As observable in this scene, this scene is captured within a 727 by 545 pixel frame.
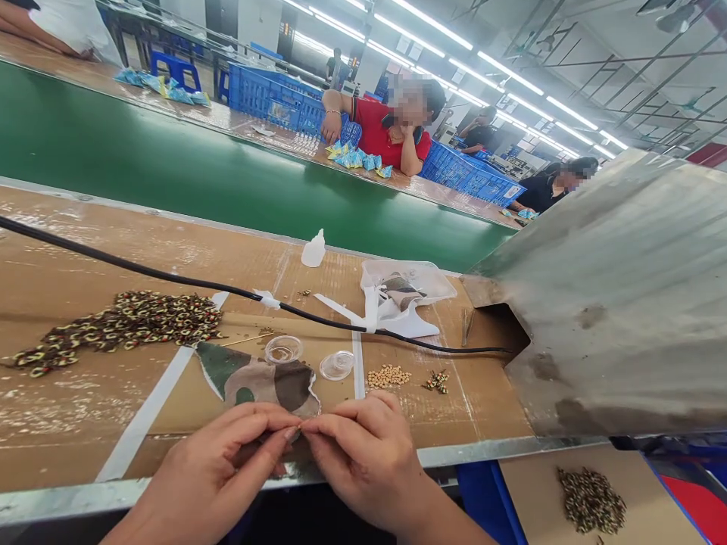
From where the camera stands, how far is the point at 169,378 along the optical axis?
0.821 ft

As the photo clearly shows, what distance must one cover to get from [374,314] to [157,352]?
0.24 m

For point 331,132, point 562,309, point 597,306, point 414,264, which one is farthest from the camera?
point 331,132

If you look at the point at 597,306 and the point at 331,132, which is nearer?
the point at 597,306

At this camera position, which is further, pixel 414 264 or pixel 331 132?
pixel 331 132

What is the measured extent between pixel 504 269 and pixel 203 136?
103.4 centimetres

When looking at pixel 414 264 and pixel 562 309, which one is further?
pixel 414 264

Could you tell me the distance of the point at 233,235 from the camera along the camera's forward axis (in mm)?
429

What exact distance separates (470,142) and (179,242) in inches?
153.65

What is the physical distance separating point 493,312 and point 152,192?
112.9 centimetres

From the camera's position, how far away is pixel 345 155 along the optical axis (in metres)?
0.95

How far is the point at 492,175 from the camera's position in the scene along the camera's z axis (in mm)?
1343

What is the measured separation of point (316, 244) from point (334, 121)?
0.95 meters

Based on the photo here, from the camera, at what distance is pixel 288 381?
273mm

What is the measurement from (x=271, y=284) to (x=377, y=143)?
116.1 cm

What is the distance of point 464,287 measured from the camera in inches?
21.95

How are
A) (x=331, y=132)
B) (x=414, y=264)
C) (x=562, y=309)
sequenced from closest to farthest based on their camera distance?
1. (x=562, y=309)
2. (x=414, y=264)
3. (x=331, y=132)

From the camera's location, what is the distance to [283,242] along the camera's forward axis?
461 millimetres

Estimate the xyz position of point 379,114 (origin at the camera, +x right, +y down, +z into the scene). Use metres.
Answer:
(0.077, -0.967, 1.106)

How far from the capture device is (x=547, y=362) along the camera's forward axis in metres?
0.34

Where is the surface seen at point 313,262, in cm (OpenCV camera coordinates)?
(-8.4, -2.3, 42.3)

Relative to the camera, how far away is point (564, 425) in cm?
29.7

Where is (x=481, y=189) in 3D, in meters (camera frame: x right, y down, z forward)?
(0.722, -0.667, 1.412)
